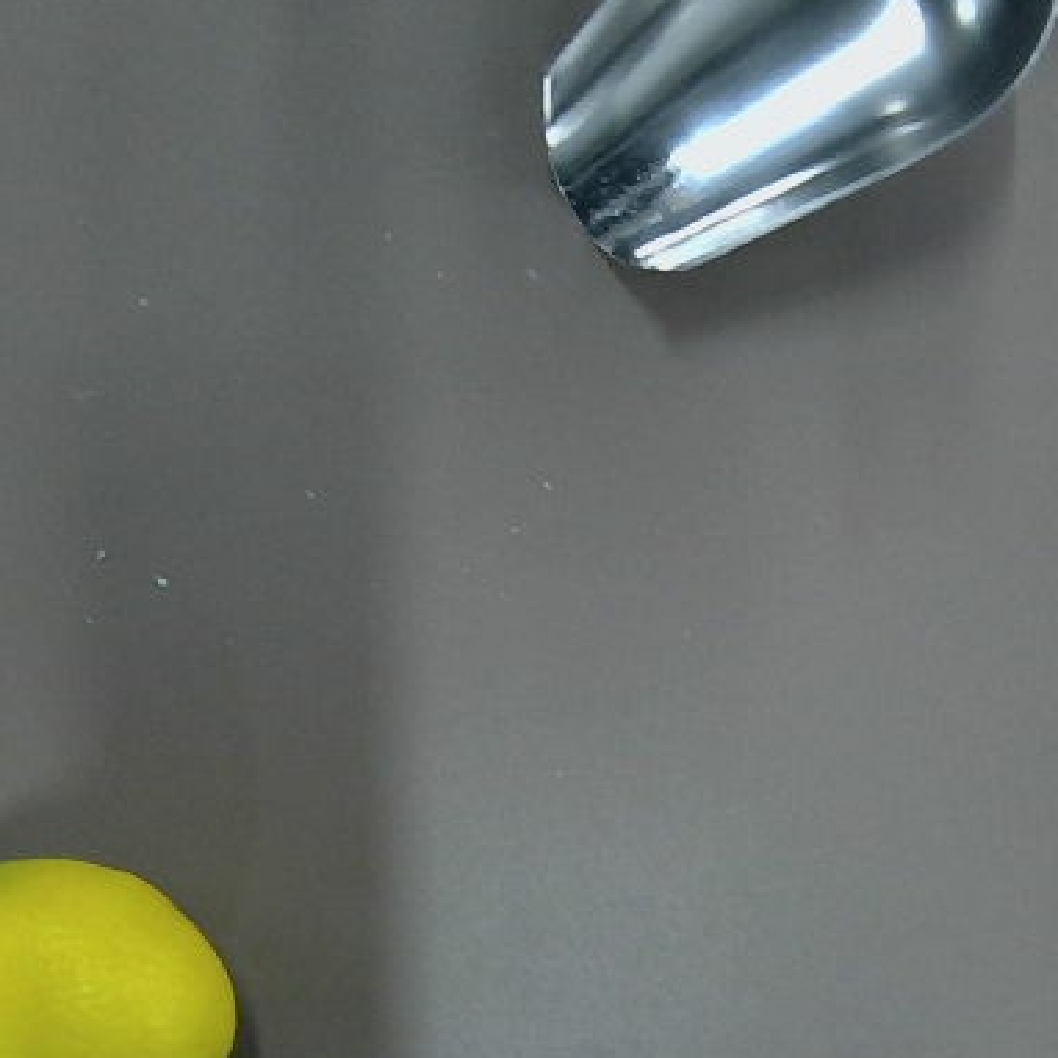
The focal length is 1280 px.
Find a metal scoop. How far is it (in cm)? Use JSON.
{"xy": [754, 76], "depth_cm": 35.3}
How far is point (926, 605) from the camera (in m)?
0.382
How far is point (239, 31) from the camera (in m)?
0.374
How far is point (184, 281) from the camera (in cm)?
37.7
